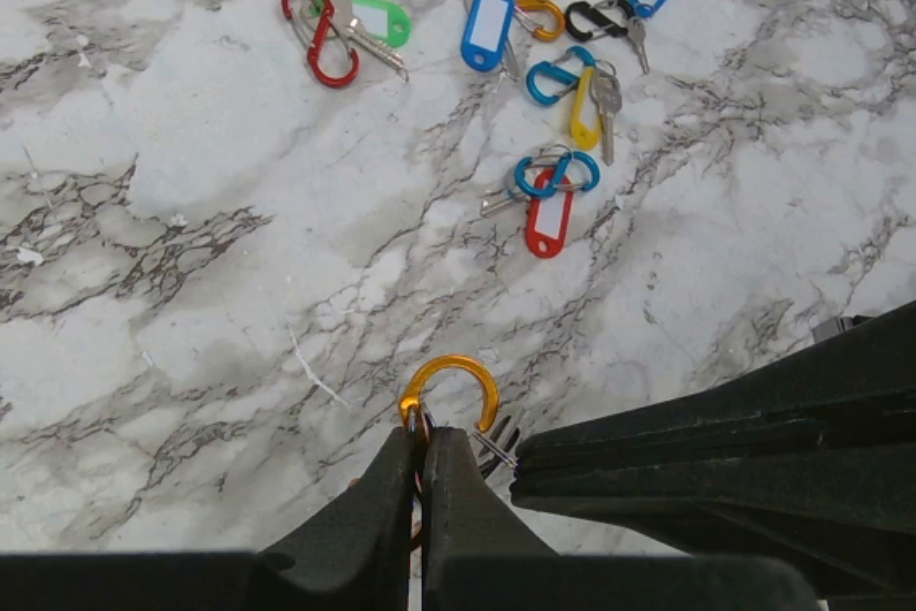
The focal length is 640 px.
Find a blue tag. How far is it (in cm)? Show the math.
Position in the image: (491, 8)
Edge pixels: (467, 22), (507, 32)
Apparent span = √((507 - 467)² + (32 - 22)²) = 41 px
Actual span ≈ 2.2 cm
Depth = focal length × actual span / apparent span = 640 × 2.2 / 41 = 34.3 cm
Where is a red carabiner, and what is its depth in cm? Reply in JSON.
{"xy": [323, 25], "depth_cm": 29.1}
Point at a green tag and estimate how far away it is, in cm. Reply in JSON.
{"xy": [383, 16], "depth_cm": 31.1}
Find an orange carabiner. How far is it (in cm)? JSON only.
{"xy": [409, 404], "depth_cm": 14.8}
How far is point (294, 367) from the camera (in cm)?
26.8
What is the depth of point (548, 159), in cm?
33.3
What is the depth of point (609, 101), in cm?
35.3
